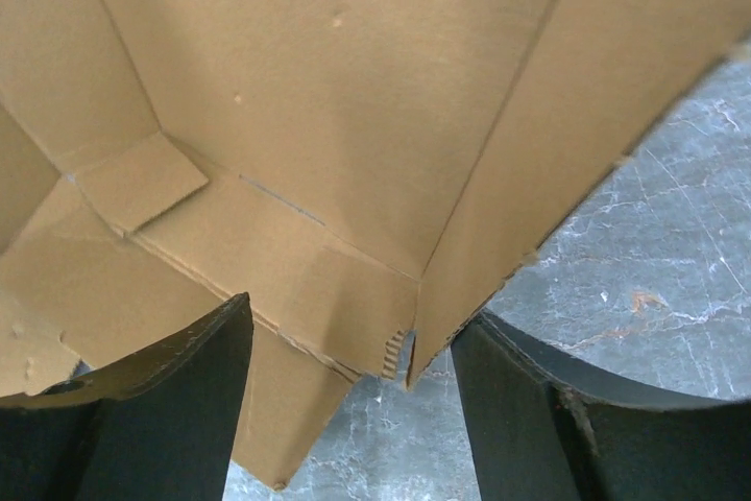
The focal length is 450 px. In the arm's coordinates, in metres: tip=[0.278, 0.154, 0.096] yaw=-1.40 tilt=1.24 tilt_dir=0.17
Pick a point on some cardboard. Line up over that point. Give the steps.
Cardboard: at (324, 156)
Spot straight below the gripper: (351, 335)
Error right in the image ≈ -0.010 m
Error up in the image ≈ 0.065 m
Image right, in the arm's axes = (cos(yaw), sin(yaw)) = (cos(-1.40), sin(-1.40)) = (0.170, -0.985)
Image up, in the arm's axes = (-sin(yaw), cos(yaw)) = (0.985, 0.170)
Move = error right × image right + error up × image up = -0.010 × (0.170, -0.985) + 0.065 × (0.985, 0.170) = (0.062, 0.021) m
Target = tip + move = (0.278, 0.154) + (0.062, 0.021) = (0.340, 0.175) m
Length of the move = √(0.062² + 0.021²) = 0.065 m
Lined up before the move (within 0.02 m)? 0.065 ≥ 0.02, so no
